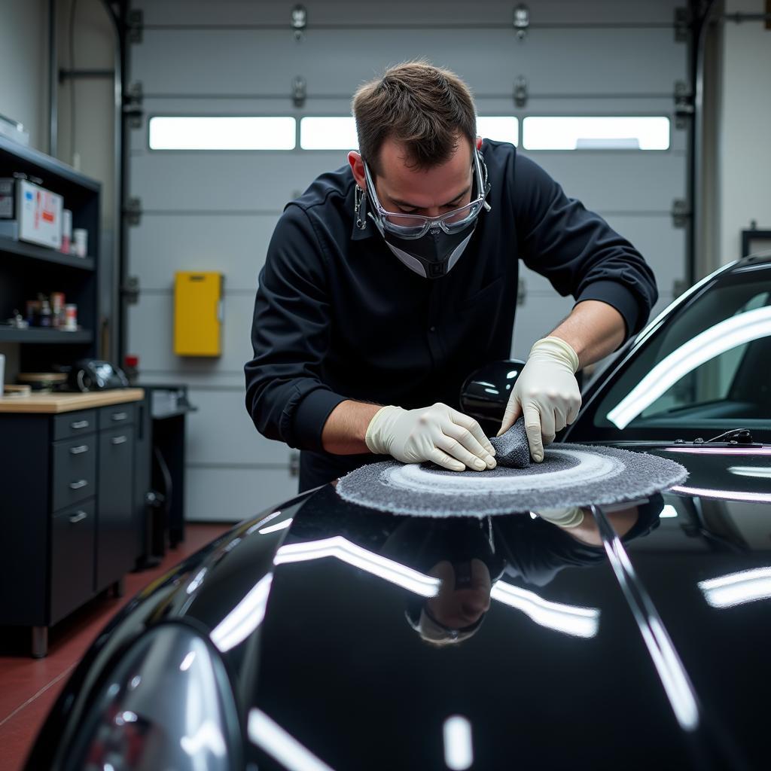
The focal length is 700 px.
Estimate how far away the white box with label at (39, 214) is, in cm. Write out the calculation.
Edge pixels: (39, 185), (40, 246)
Actual span ~ 30.8 cm
Span in pixels = sqrt((40 - 39)**2 + (246 - 185)**2) = 61 px
Depth = focal length * actual span / span in pixels = 700 * 30.8 / 61 = 353.4 cm
